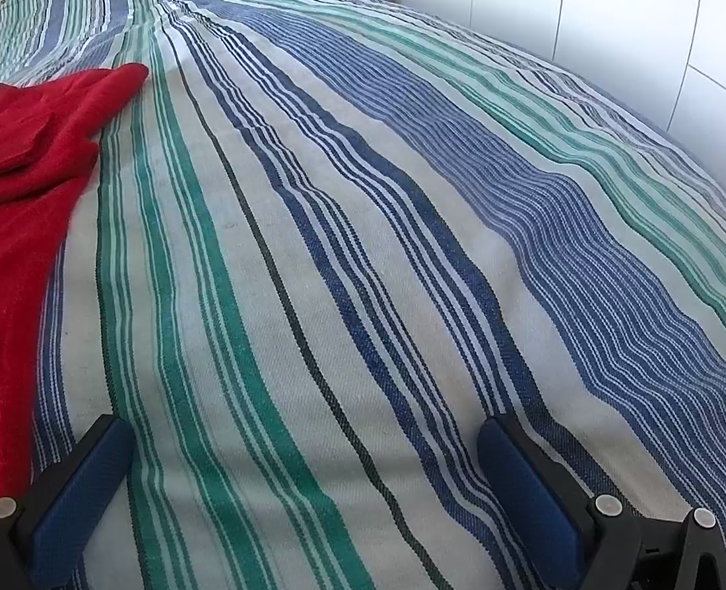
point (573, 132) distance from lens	18.7 centimeters
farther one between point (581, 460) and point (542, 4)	point (542, 4)
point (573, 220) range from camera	14.0 centimeters
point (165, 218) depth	13.8 centimeters
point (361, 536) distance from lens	8.0 centimeters
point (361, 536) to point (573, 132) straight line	21.1 centimeters
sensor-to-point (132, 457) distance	8.6 centimeters
